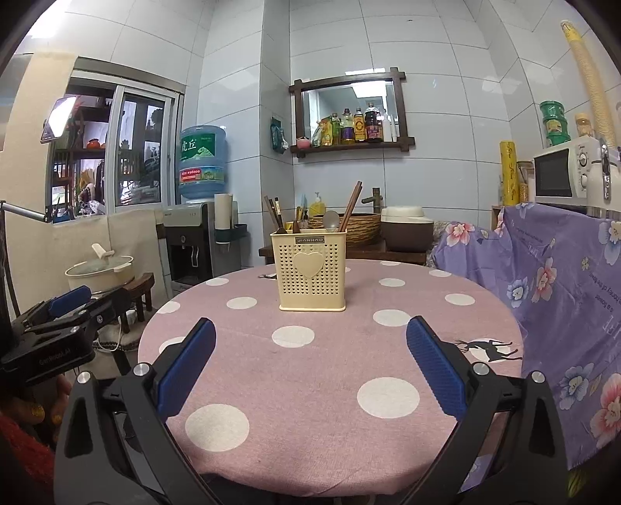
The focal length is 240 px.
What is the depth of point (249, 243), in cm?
127.1
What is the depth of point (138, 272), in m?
0.975
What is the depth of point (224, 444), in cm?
15.8
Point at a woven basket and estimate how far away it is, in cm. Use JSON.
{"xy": [363, 227], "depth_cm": 105.8}
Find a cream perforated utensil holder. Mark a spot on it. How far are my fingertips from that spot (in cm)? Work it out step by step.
Where the fingertips would meet: pixel (313, 316), depth ≈ 12.9 cm
Cream perforated utensil holder: pixel (309, 260), depth ≈ 43.9 cm
Ahead = object depth − fingertip depth = 43.9 − 12.9 = 31.0 cm
Right of the fingertips ≈ -0.4 cm
Down from the fingertips ≈ -1.9 cm
Straight-line distance = √(ahead² + right² + down²) = √(31.0² + (-0.4)² + (-1.9)²) = 31.1 cm
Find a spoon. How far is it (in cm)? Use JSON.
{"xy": [330, 220], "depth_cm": 48.1}
